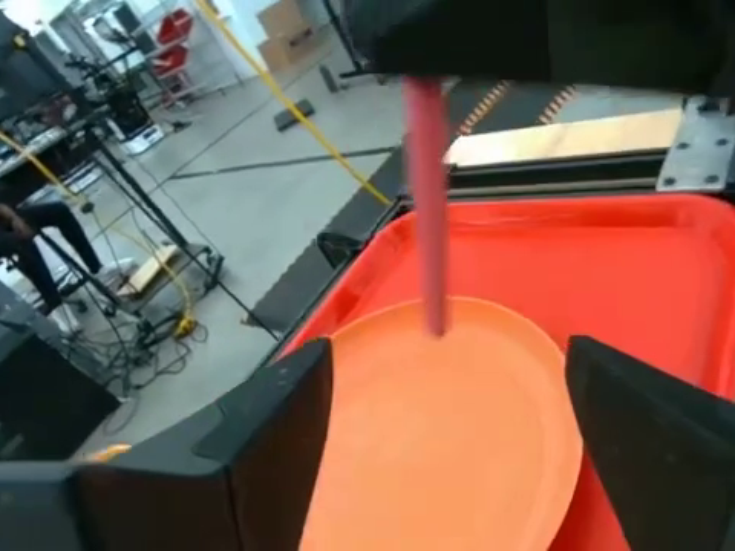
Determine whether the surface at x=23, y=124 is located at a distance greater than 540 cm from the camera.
no
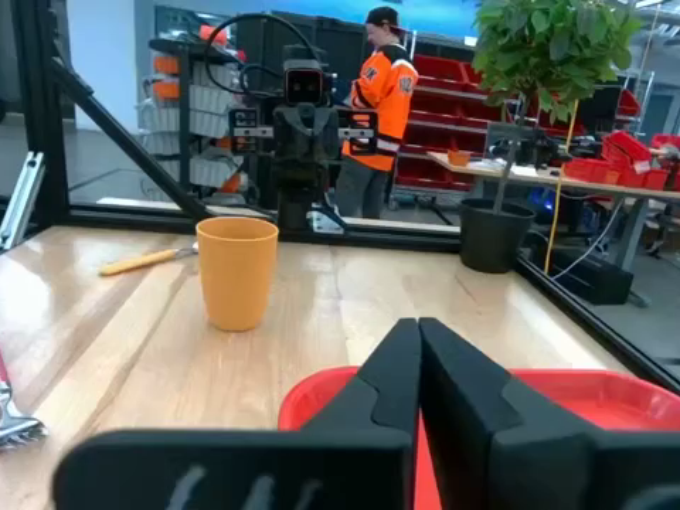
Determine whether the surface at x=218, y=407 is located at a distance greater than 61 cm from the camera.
no
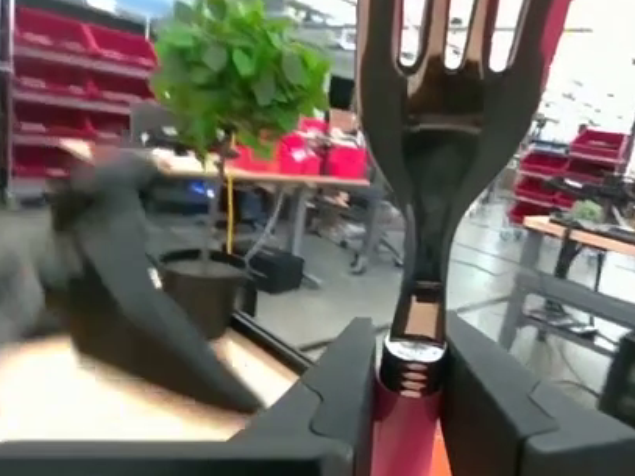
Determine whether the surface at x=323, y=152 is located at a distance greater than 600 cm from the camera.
no
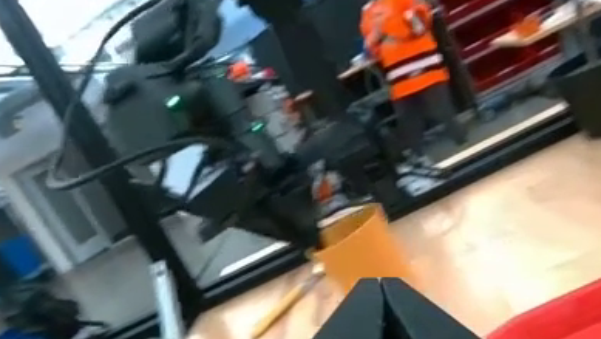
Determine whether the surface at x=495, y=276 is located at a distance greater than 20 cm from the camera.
yes
